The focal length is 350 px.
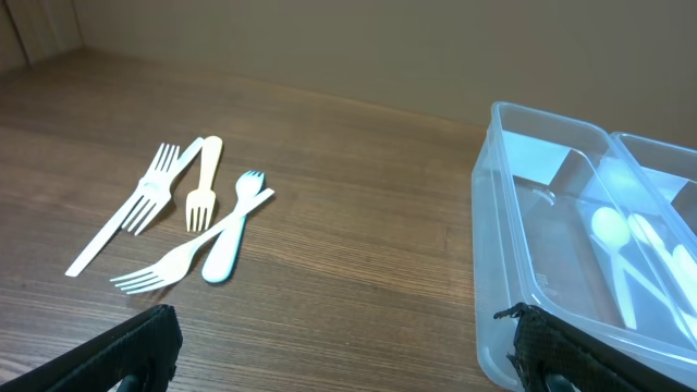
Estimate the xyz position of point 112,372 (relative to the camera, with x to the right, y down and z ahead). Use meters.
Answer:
(-0.047, 0.035, 0.070)

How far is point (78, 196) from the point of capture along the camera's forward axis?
33.2cm

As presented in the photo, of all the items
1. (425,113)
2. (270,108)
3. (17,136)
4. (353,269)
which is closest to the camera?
(353,269)

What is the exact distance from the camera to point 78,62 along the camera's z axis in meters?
0.560

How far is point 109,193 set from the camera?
34.2cm

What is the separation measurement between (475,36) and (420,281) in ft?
1.300

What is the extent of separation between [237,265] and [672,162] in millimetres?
489

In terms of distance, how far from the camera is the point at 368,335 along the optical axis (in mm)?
266

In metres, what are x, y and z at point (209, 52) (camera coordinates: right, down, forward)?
(-0.239, -0.247, 0.601)

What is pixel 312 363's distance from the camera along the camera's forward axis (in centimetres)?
24.3

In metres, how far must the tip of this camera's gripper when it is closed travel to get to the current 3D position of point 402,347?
0.190

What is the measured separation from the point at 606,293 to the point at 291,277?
30.0 centimetres

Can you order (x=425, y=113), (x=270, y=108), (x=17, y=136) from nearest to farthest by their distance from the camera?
(x=17, y=136) < (x=270, y=108) < (x=425, y=113)

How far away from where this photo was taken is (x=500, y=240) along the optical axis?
0.263 m

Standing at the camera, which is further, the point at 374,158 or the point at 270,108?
the point at 270,108

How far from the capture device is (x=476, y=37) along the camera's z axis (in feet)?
1.718

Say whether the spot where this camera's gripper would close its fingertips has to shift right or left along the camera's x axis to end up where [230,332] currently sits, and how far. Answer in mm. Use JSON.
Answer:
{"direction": "left", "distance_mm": 84}

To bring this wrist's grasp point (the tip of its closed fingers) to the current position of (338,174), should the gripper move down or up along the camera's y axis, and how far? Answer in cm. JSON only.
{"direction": "up", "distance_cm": 6.0}

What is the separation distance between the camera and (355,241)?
1.126 feet

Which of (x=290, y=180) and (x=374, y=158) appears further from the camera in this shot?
(x=374, y=158)

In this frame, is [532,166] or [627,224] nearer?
[627,224]

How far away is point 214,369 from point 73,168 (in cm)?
27.7

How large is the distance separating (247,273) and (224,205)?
0.091 meters

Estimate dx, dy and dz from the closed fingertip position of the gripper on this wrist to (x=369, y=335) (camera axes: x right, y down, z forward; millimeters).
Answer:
(16, 71, 171)

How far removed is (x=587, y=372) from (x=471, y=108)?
22.69 inches

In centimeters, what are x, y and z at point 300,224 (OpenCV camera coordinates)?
(-4.8, 2.7, 34.9)

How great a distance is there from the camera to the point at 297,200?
0.375m
